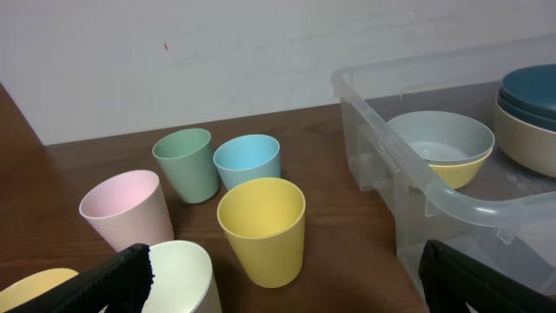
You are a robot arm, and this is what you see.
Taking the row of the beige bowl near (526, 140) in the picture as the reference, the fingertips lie below it.
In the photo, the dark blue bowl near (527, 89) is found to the right of the gripper.
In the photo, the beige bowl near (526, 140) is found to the right of the gripper.
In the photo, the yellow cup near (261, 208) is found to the left of the gripper.
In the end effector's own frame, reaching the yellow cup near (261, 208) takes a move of 18 millimeters left, 99 millimeters down and 162 millimeters forward.
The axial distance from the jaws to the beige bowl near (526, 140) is 212 millimeters.
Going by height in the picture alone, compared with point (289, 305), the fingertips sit higher.
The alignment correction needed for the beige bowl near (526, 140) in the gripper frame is 269 millimeters right and 46 millimeters down.
